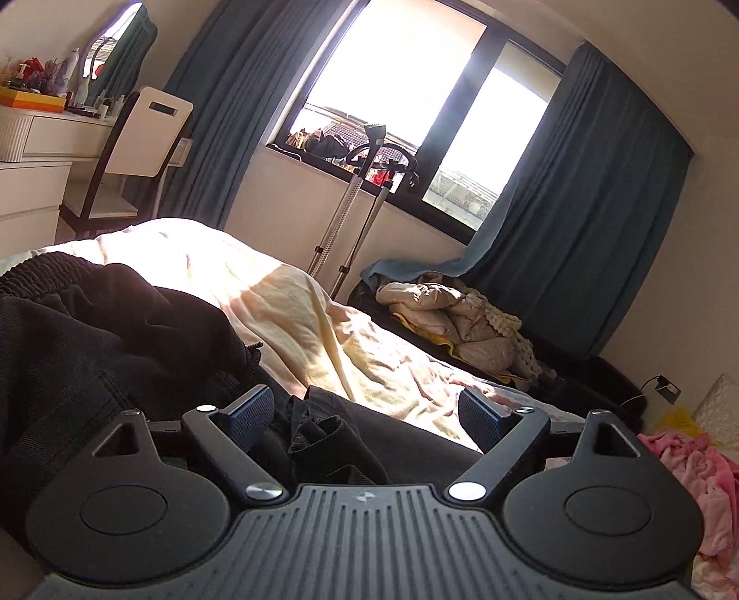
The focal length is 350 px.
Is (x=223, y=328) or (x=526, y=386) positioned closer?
(x=223, y=328)

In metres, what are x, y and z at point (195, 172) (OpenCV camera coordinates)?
(-0.896, -0.718, 1.578)

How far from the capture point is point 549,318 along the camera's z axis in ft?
6.013

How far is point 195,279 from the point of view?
44.7 cm

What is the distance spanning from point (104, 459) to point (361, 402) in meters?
0.386

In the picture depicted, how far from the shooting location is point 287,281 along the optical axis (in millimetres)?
555

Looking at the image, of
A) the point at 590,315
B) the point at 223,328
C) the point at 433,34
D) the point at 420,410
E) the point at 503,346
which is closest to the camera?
the point at 223,328

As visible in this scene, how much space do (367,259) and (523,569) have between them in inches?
69.08

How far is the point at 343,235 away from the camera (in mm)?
1727

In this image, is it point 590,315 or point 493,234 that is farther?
point 590,315

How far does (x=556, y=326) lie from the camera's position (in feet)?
6.071

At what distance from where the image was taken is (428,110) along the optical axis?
1.704 meters

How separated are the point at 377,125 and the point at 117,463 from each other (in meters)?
1.478

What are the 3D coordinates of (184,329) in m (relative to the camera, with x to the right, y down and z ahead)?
(-0.153, 0.018, 0.264)

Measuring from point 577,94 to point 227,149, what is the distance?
192.8 centimetres

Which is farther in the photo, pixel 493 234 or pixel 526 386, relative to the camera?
pixel 493 234

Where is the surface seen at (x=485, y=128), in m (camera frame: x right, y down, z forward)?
(0.684, -1.023, 1.689)

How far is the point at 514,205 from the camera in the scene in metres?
1.599

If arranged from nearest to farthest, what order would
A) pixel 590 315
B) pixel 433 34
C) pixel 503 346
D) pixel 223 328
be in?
1. pixel 223 328
2. pixel 503 346
3. pixel 433 34
4. pixel 590 315

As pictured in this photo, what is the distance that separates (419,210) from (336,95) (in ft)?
2.729

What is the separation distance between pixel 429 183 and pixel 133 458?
193.7 centimetres

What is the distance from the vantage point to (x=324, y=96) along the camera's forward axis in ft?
5.626

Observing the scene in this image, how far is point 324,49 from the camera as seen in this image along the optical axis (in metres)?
1.550
